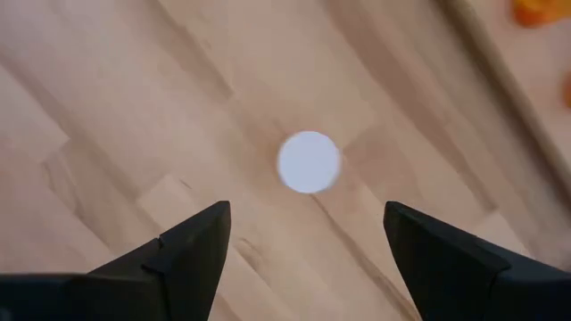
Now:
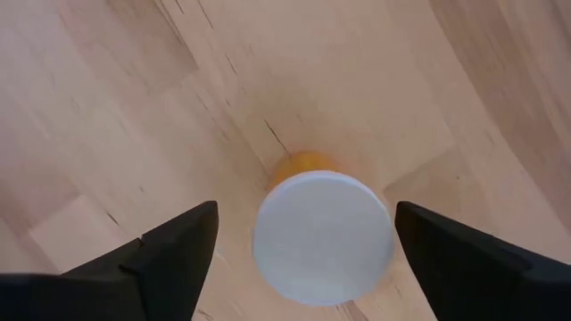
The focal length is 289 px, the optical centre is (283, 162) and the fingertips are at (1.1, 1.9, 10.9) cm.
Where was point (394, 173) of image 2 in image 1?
[347, 138]
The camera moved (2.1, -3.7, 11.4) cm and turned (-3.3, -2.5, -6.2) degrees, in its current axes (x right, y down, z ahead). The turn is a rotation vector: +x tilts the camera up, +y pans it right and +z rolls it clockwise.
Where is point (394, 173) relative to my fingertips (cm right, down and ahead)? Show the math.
Same point in image 1: (347, 138)
Lens distortion: small
Without the rotation = (347, 138) rotated by (3.3, 2.5, 6.2) degrees = (364, 129)
Shift in y = 129 - 173 = -44 px
Pixels from centre = 129 - 162 = -33 px
Depth = (focal length * move down - pixels from centre * move ahead) / shift = (289 * (-3.7) - (-33) * 11.4) / (-44) = (-1069.3 - (-376.2)) / (-44) = -693.1 / (-44) = 15.8 cm
Right of the camera = (x - centre x) * depth / focal length = (394 - 283) * 15.8 / 289 = 6.1 cm
Down from the camera = (y - centre y) * depth / focal length = (173 - 162) * 15.8 / 289 = 0.6 cm
Offset = (right, down, depth) - fingertips = (6.1, 0.6, 15.8) - (1.1, 1.9, 10.9) = (5.0, -1.3, 4.9) cm
Between the fingers? no
